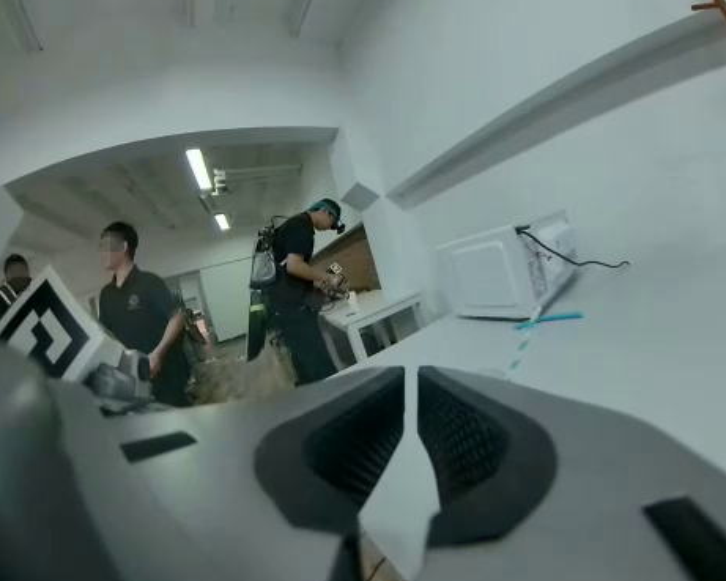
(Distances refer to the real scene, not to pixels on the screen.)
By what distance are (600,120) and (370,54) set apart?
5.281 ft

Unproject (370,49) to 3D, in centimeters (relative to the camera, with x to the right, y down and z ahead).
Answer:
(-2.2, -173.7, 121.2)

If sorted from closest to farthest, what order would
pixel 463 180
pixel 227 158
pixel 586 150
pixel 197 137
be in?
pixel 586 150 → pixel 463 180 → pixel 197 137 → pixel 227 158

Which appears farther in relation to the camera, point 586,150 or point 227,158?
point 227,158

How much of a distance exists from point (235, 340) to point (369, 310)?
5272mm

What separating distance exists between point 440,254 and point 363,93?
1.61 meters

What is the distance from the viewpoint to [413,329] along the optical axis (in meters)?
1.84

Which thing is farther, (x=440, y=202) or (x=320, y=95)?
(x=320, y=95)

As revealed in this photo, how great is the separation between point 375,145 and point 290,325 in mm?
1362

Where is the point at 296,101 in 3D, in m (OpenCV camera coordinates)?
(-0.555, -1.373, 1.439)

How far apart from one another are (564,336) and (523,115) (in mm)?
967

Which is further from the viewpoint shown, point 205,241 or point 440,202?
point 205,241

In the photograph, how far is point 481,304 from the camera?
2.058ft

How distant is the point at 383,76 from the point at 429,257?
1329mm

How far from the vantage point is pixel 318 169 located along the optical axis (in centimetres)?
282.7

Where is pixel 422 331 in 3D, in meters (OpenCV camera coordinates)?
(0.193, 0.138, 0.766)

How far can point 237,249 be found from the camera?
5504 mm

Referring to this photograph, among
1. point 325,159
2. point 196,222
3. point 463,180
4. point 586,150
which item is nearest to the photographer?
point 586,150

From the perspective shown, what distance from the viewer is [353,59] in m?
1.42

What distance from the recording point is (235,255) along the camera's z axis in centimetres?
549.3

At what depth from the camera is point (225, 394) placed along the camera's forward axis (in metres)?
2.67

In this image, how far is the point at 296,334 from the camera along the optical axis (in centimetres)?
147.5

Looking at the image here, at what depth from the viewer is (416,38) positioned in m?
0.87
